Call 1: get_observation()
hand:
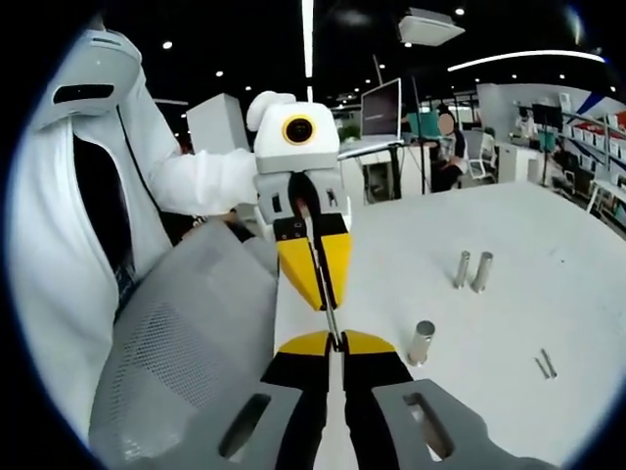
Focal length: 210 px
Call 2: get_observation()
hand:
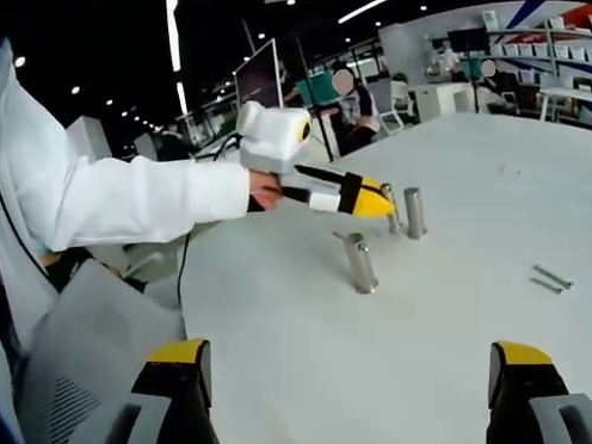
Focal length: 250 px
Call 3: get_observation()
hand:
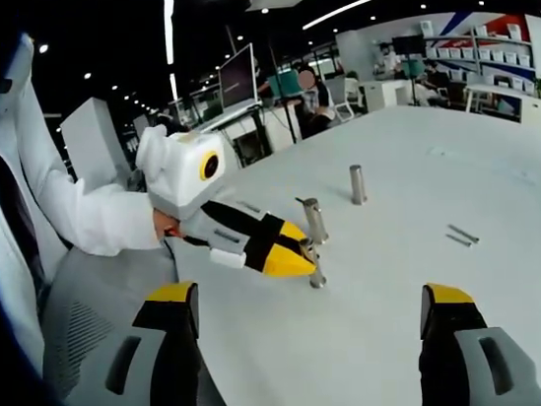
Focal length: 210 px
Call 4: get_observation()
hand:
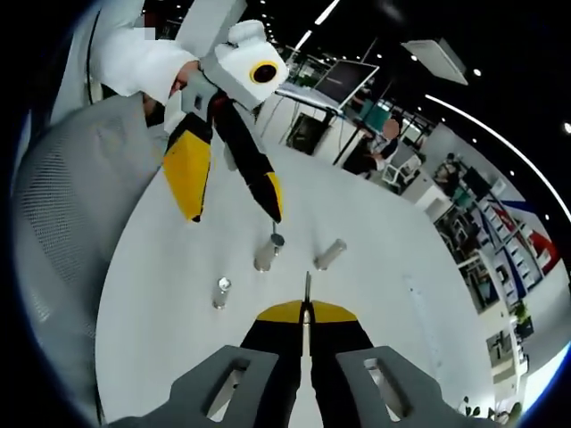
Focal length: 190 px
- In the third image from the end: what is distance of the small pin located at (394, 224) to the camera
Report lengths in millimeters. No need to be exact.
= 316
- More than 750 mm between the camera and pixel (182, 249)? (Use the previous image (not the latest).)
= nope
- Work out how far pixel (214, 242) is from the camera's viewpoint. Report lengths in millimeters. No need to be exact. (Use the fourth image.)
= 253
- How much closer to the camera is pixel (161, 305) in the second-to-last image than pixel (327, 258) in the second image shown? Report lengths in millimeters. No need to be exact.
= 249
